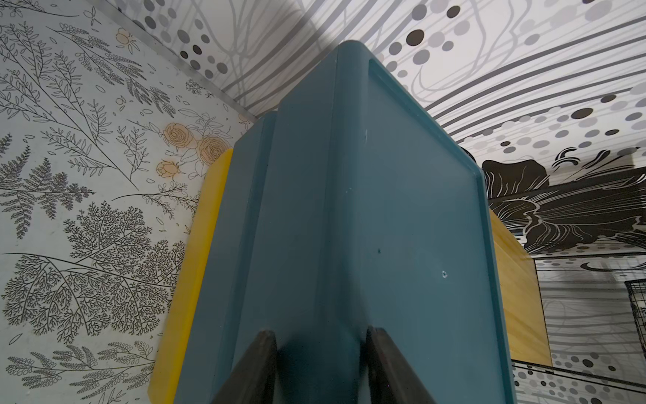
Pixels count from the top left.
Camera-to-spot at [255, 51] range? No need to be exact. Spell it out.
eleven inches
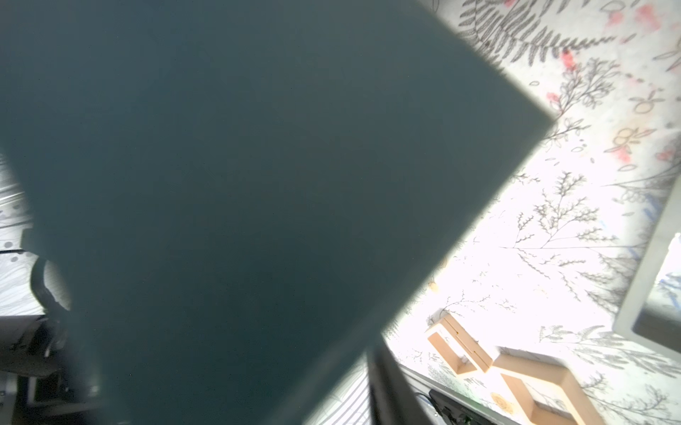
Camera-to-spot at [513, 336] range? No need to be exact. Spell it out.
ten inches
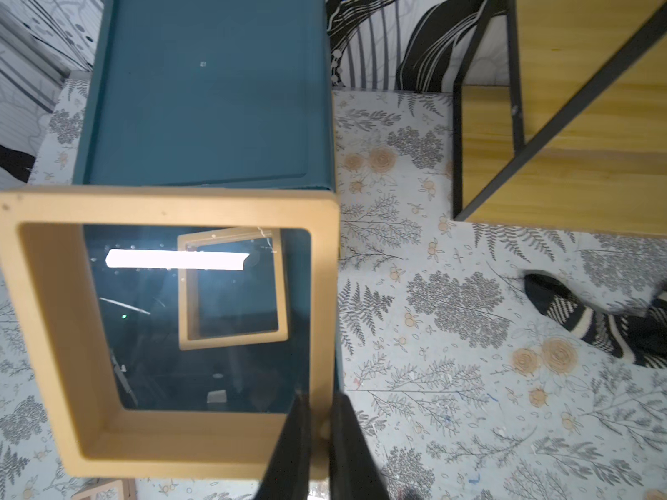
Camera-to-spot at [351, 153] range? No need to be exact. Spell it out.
seventeen inches
